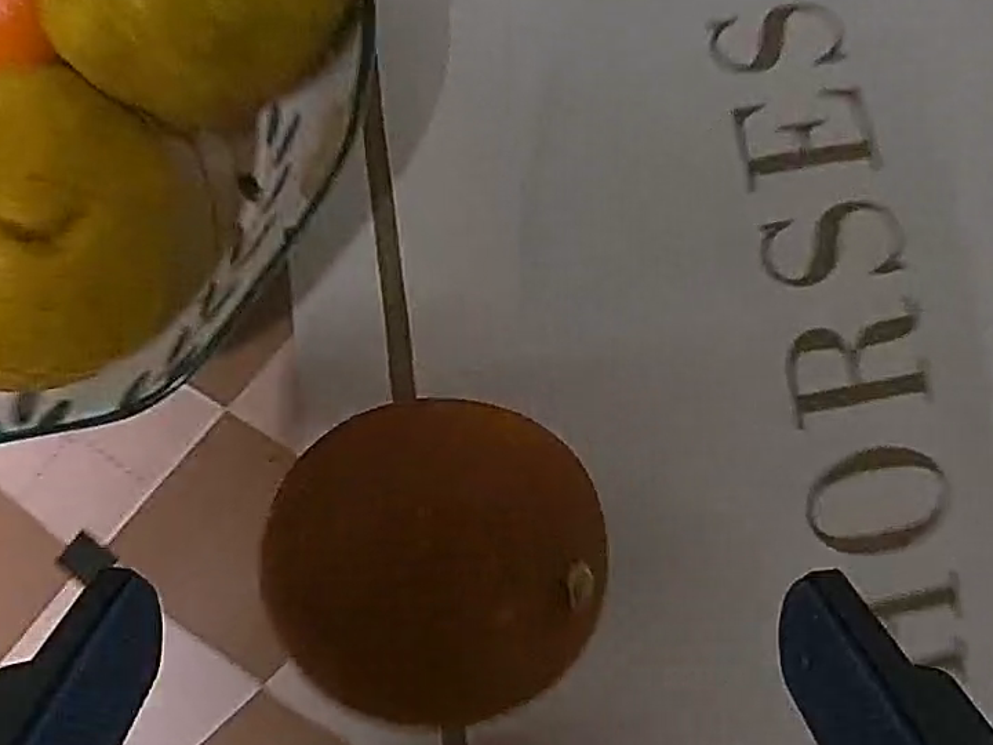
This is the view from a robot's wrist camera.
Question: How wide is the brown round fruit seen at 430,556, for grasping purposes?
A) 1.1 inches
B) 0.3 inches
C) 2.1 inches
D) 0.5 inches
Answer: C

